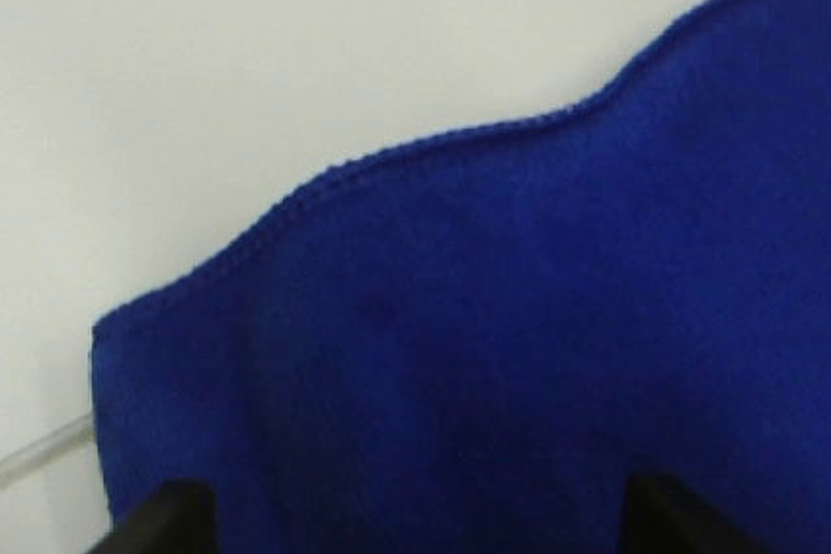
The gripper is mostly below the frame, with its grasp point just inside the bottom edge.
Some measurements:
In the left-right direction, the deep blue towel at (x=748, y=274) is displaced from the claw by 5.8 centimetres right.
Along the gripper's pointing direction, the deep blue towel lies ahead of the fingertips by 5.1 centimetres.
